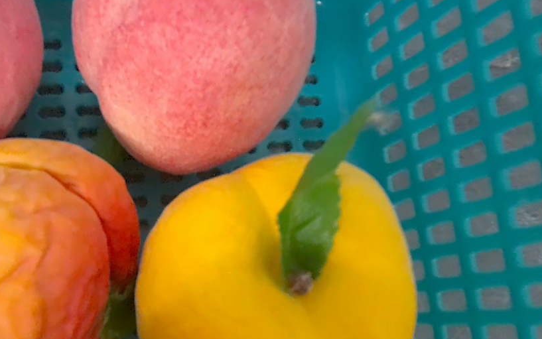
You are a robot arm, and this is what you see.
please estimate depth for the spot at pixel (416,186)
17.6 centimetres
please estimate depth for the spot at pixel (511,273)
14.6 centimetres
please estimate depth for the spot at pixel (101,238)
10.8 centimetres
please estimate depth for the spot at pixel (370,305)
11.1 centimetres
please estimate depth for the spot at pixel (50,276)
9.4 centimetres
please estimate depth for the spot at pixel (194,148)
13.6 centimetres
